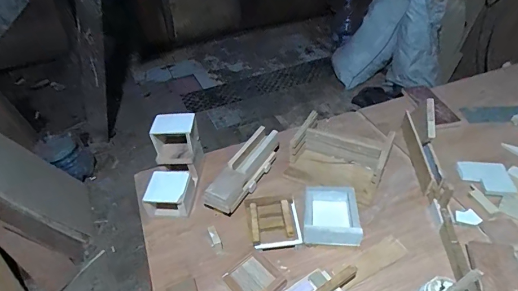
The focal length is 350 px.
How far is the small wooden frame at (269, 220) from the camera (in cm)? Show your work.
Endpoints: (270, 196), (277, 248)
True size: about 13.1 cm
Size in the image = sqrt((277 - 270)^2 + (248 - 196)^2) = 52 px
Distance = focal length * true size / size in the image = 350 * 13.1 / 52 = 88.2 cm
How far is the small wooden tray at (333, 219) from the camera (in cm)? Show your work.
Endpoints: (303, 228), (362, 229)
True size: about 14.8 cm
Size in the image = sqrt((362 - 303)^2 + (229 - 228)^2) = 59 px
Distance = focal length * true size / size in the image = 350 * 14.8 / 59 = 87.8 cm
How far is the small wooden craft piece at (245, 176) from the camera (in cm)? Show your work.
Endpoints: (277, 131), (214, 209)
True size: about 28.5 cm
Size in the image = sqrt((277 - 214)^2 + (209 - 131)^2) = 100 px
Distance = focal length * true size / size in the image = 350 * 28.5 / 100 = 99.8 cm
